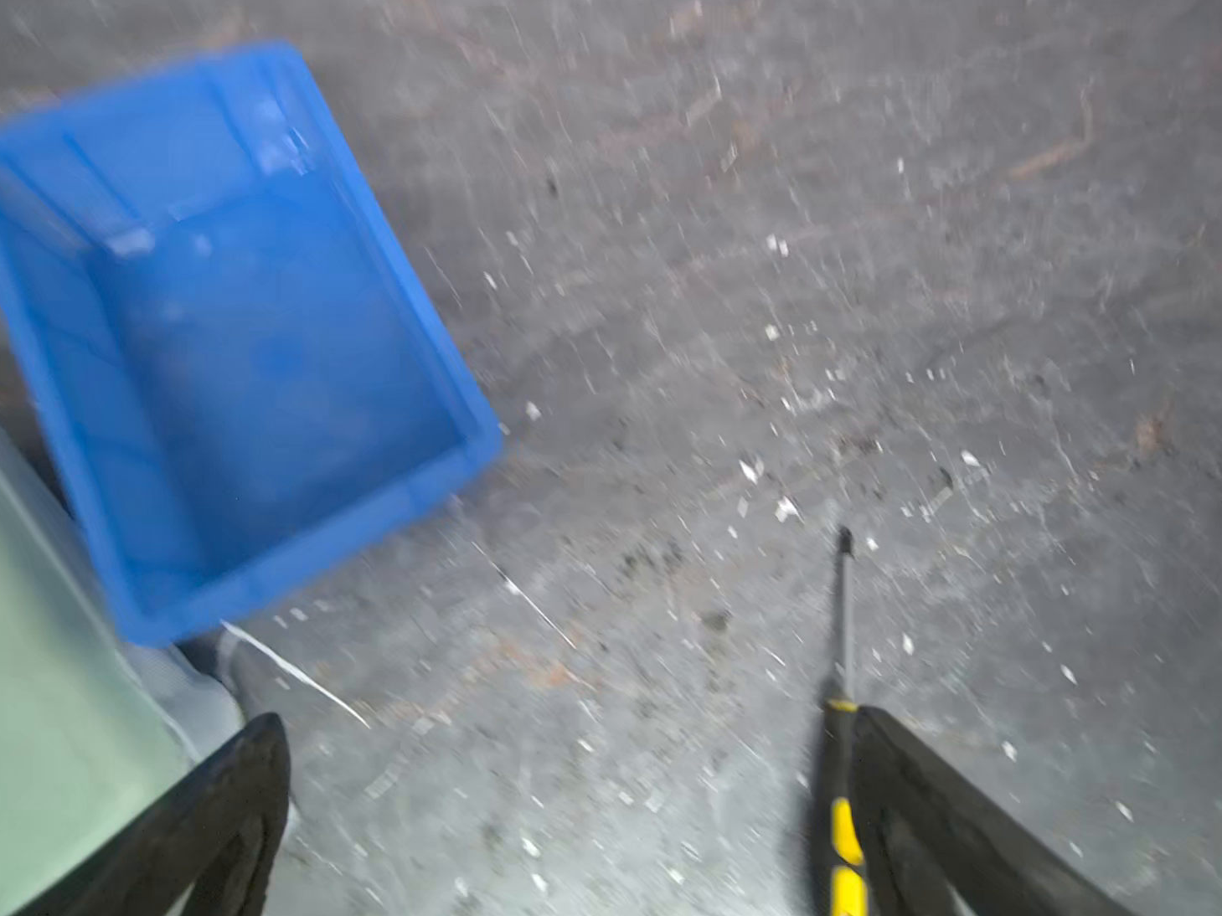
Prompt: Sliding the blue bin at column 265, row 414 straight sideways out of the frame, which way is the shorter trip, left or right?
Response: left

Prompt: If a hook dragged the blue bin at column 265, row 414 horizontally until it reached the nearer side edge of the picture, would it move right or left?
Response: left

